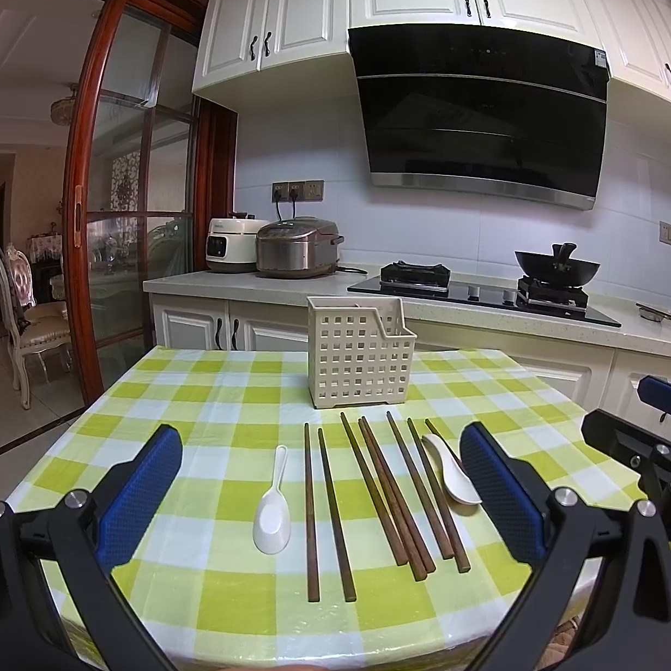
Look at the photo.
If a hook dragged the range hood horizontally until it lined up with the picture's centre, would it move left or right?
left
If this photo were flipped top-to-bottom, on which side would the wok appear, left or right?
right
If air were blown at the wok from the outside inward toward the photo's middle, which way would the wok be pushed, left or right?
left
